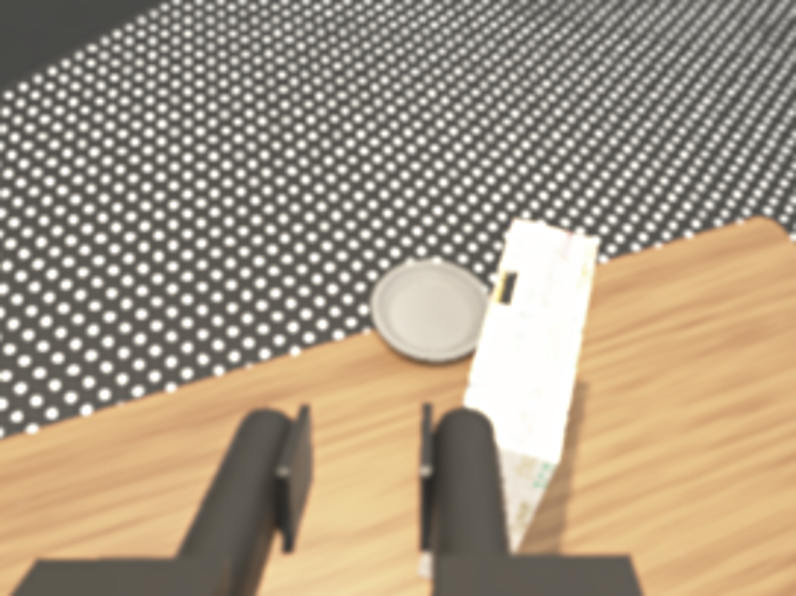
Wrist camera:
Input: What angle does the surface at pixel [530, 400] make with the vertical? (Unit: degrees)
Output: ~90 degrees.
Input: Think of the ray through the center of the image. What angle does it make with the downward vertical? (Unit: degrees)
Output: ~37 degrees.
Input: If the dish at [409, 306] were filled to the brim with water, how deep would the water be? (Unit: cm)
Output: ~0.8 centimetres.
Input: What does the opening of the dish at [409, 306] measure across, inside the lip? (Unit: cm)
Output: ~6.2 centimetres.
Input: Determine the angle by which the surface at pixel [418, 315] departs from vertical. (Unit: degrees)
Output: ~90 degrees.
